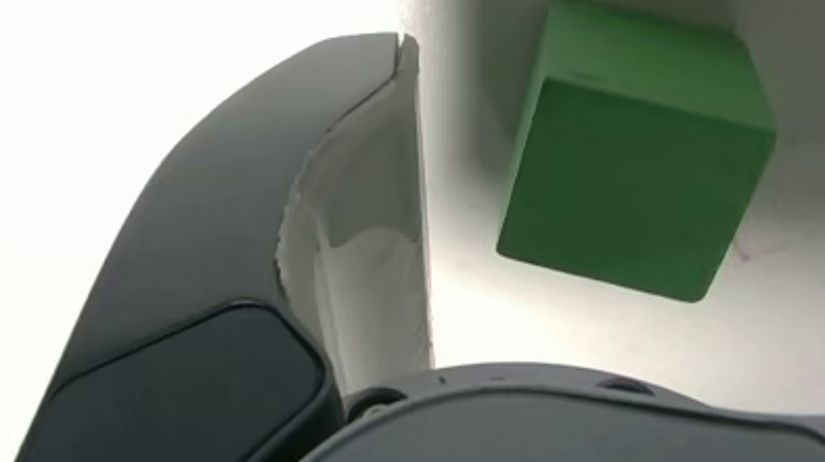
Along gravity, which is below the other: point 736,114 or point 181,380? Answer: point 736,114
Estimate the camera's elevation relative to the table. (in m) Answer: 0.164
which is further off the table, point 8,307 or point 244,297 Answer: point 244,297
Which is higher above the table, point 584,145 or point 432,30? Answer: point 584,145
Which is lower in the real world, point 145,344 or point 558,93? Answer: point 558,93
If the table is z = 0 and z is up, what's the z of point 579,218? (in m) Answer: 0.043
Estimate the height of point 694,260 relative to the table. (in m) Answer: 0.043
